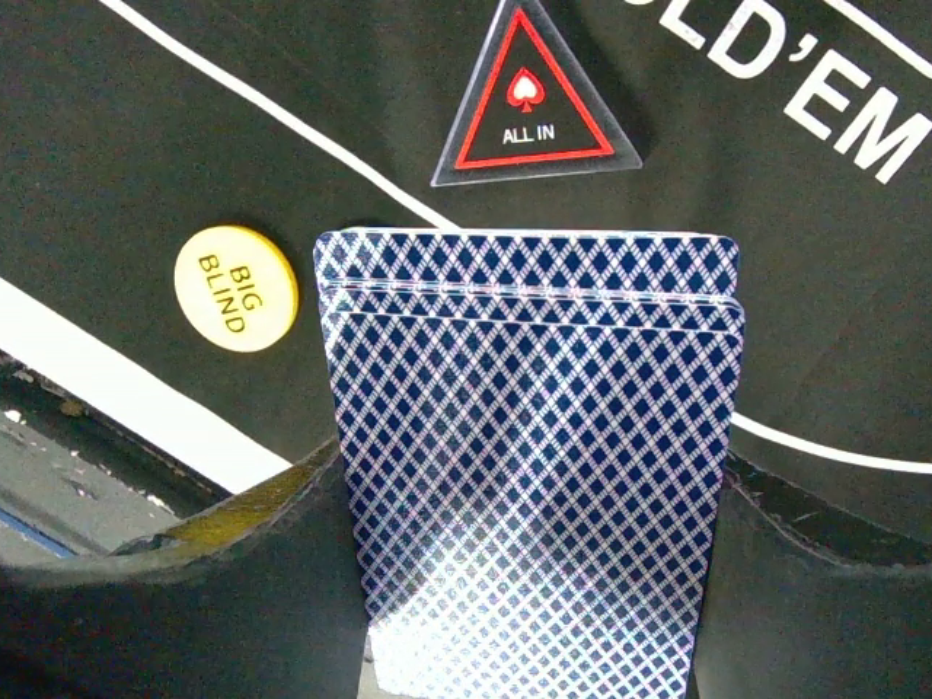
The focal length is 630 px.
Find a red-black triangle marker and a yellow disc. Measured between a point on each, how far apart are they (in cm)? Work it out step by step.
Red-black triangle marker: pixel (538, 130), depth ≈ 20.5 cm
Yellow disc: pixel (238, 290), depth ≈ 24.6 cm
Gap across the image ≈ 12.7 cm
Depth gap = 24.6 − 20.5 = 4.1 cm
Distance = √(gap across the image² + depth gap²) = √(12.7² + 4.1²) = 13.3 cm
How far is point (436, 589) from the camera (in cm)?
11.3
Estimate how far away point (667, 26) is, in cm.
19.7
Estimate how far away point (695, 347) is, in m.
0.092
